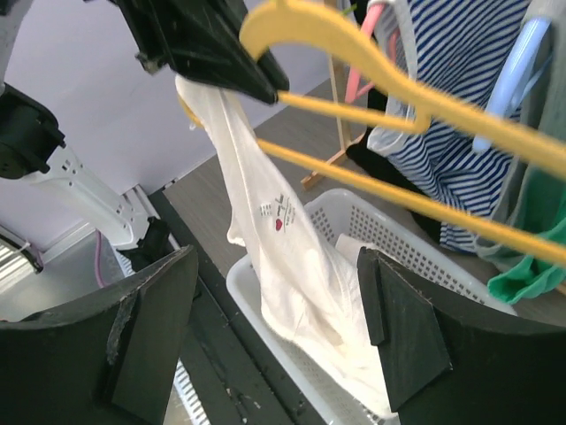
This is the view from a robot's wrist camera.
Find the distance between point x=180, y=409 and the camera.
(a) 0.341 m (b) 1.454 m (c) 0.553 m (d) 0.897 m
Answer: c
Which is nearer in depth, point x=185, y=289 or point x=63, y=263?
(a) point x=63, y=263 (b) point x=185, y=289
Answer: b
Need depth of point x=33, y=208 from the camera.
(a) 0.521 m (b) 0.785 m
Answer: b
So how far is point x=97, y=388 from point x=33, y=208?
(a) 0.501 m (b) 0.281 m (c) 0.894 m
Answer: c
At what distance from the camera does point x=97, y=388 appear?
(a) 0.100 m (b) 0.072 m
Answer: b
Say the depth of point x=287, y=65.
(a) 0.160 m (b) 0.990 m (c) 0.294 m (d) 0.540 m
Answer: b
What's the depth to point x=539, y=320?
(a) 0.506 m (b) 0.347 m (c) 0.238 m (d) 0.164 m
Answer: a
